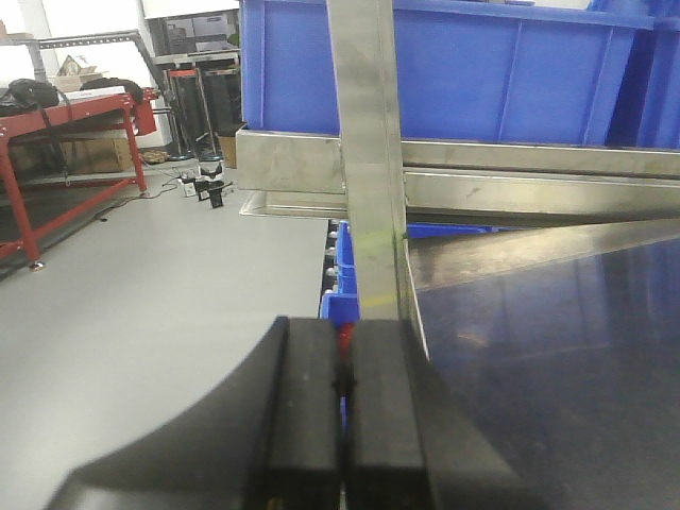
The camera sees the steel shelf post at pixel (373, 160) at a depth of 566 millimetres.
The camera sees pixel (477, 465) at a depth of 69 millimetres.
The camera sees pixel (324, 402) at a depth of 89 millimetres.
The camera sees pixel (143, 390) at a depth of 1600 millimetres.
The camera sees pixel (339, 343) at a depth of 105 millimetres.
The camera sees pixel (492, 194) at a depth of 594 millimetres.
